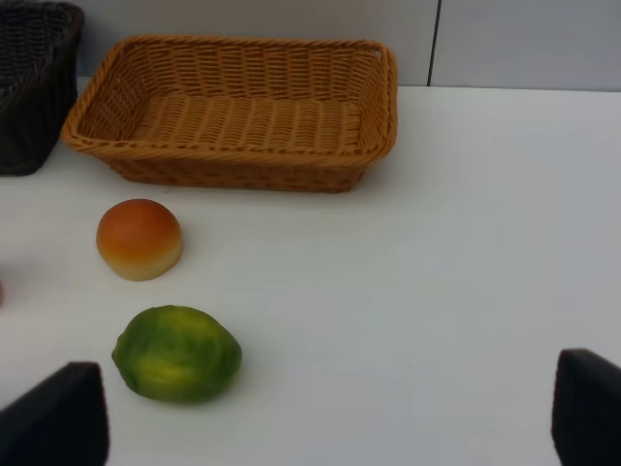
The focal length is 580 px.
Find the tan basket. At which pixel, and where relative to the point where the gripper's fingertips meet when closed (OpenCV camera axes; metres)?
(233,170), offset (-0.073, -0.090, 0.405)

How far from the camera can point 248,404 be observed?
40.6 cm

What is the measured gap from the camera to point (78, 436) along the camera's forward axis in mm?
107

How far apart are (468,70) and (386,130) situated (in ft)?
0.696

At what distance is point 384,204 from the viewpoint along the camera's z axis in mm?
544

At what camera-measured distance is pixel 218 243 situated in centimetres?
51.6

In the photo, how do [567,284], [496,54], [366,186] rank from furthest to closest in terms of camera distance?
[496,54], [366,186], [567,284]

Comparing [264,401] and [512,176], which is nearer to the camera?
[264,401]

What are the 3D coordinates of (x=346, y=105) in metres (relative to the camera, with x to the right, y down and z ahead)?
(0.041, -0.144, 0.639)

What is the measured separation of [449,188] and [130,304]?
30.6cm

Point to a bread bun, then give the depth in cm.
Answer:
(139,239), 46.1 cm

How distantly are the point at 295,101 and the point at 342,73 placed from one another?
59mm

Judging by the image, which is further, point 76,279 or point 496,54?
point 496,54

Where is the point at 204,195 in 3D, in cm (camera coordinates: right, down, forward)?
(-10.0, -4.0, 56.1)

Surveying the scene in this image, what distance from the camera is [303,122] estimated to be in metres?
0.620

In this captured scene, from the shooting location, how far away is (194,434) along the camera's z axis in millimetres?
392

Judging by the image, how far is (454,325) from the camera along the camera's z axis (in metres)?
0.446

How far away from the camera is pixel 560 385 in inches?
4.57

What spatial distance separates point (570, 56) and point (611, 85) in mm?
65
